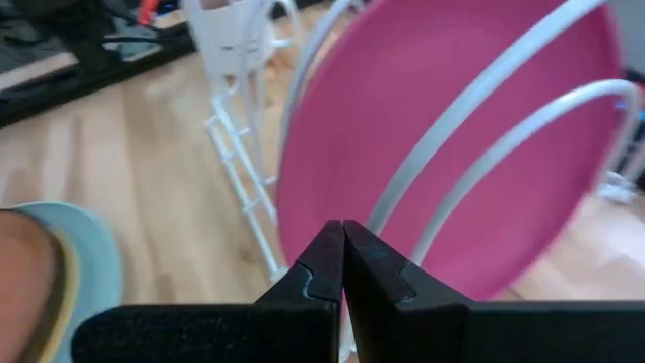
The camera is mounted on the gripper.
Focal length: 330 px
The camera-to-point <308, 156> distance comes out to 13 centimetres.
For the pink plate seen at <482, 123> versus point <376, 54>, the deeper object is the pink plate seen at <482, 123>.
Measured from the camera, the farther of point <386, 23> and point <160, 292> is point <160, 292>.
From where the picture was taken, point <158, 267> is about 27 centimetres away.
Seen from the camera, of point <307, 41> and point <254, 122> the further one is point <307, 41>.
